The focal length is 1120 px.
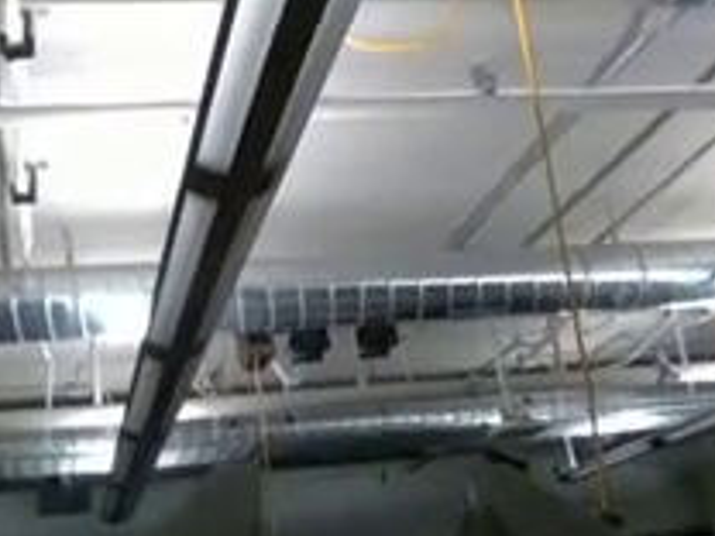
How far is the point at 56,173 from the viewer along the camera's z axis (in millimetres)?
3726

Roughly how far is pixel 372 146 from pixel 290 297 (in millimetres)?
782

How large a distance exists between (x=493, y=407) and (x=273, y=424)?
1034 millimetres

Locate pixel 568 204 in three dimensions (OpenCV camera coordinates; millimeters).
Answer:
(826, -247, 4535)

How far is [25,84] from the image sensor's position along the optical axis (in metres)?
3.261

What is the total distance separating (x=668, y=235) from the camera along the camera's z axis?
4987mm

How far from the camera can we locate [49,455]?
4.895m

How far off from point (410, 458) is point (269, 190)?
318.9 cm

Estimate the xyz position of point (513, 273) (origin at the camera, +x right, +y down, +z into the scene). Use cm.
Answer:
(60.9, 2.6, 451.5)

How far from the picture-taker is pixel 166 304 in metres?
2.953

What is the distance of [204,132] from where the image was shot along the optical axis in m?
2.143

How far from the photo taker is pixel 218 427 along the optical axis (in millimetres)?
5078

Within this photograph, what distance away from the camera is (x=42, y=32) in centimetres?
305.9

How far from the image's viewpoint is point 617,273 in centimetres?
465.3

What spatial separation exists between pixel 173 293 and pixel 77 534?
2.576 meters

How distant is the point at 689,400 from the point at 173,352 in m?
3.052

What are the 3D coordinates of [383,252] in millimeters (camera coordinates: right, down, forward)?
(93, -59, 4631)

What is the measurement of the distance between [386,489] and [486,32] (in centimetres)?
253.2
